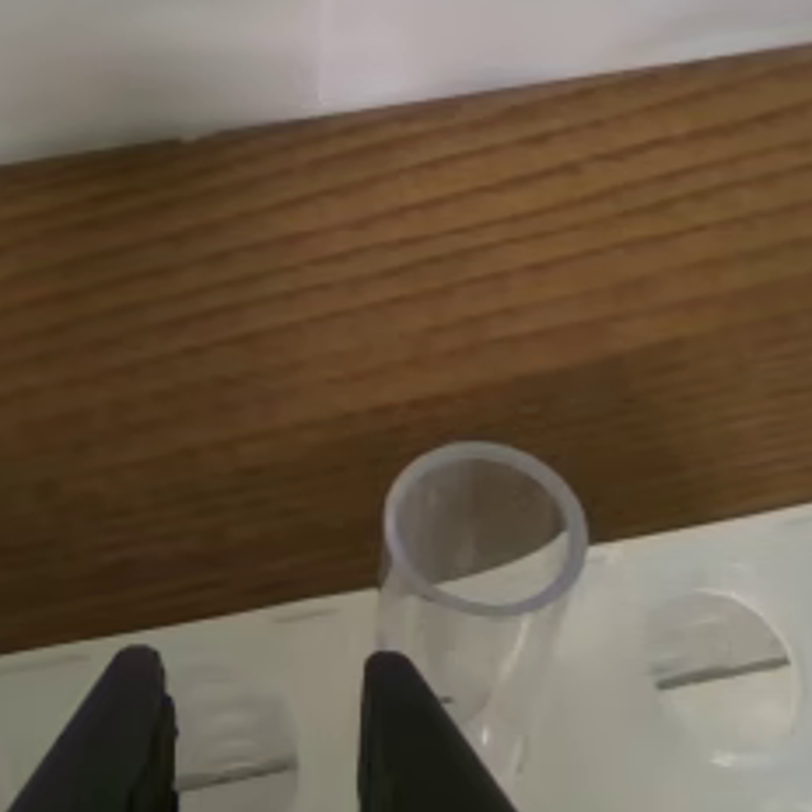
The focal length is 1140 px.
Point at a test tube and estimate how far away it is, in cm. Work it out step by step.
Position in the image: (484, 530)
Opposite edges: (385, 576), (555, 630)
Span in pixels = sqrt((555 - 385)^2 + (630 - 576)^2) = 178 px
Physical span ≈ 2.0 cm
Depth = focal length * physical span / span in pixels = 1140 * 2.0 / 178 = 12.8 cm
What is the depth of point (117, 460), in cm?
24.0
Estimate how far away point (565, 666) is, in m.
0.13
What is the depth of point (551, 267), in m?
0.26
